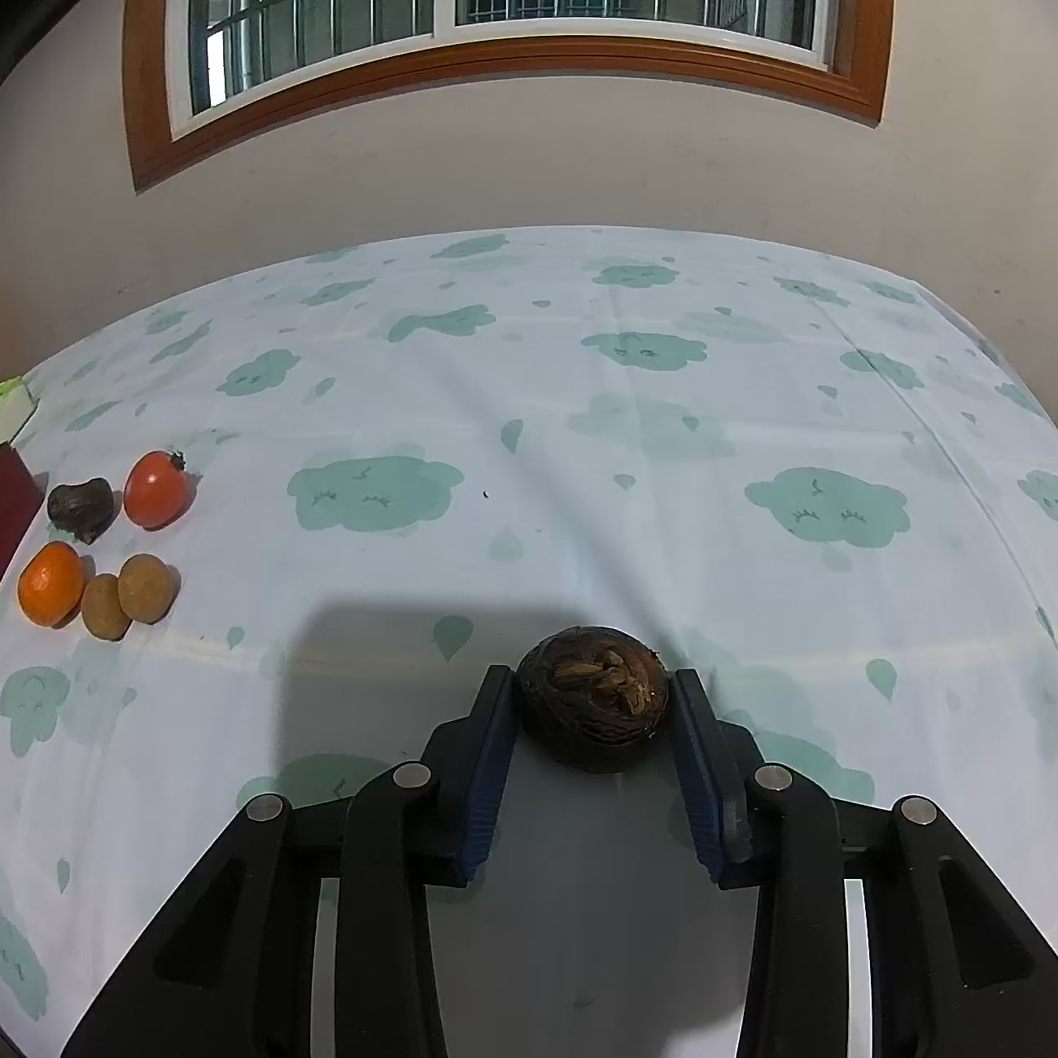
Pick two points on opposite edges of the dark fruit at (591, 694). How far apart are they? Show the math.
Actual size ≈ 3.4 cm
Edge pixels: (591, 627), (591, 771)
Size in pixels = 771 - 627 = 144 px
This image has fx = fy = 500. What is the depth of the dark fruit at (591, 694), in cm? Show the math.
Distance from the camera = focal length × actual size / size in pixels = 500 × 3.4 / 144 = 11.8 cm
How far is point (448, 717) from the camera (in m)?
0.12
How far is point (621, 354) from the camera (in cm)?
24.3
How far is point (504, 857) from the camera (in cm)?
10.1
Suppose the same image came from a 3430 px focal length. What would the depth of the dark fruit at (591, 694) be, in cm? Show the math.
Distance from the camera = focal length × actual size / size in pixels = 3430 × 3.4 / 144 = 81.0 cm
